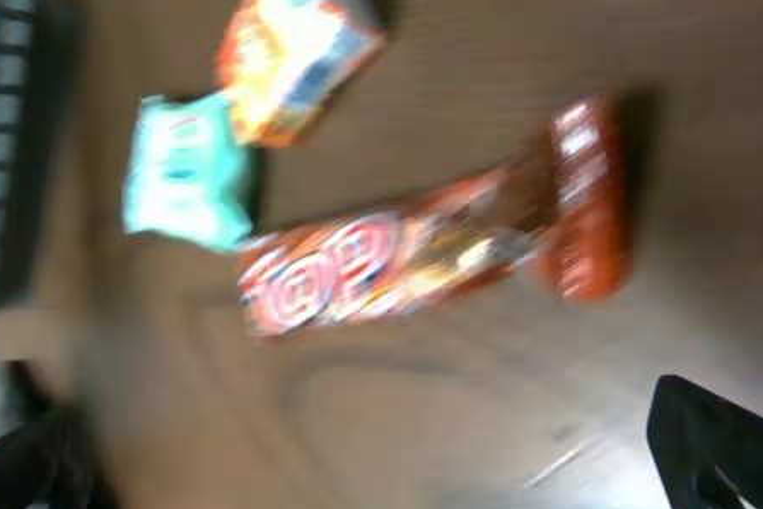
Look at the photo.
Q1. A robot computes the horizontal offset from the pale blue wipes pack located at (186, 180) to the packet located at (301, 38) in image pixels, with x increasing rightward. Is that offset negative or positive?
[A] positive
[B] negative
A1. [A] positive

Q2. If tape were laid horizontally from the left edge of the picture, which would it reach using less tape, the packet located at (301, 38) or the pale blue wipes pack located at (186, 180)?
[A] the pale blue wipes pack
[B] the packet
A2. [A] the pale blue wipes pack

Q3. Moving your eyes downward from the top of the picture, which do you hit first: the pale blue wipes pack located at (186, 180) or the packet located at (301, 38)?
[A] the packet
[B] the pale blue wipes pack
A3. [A] the packet

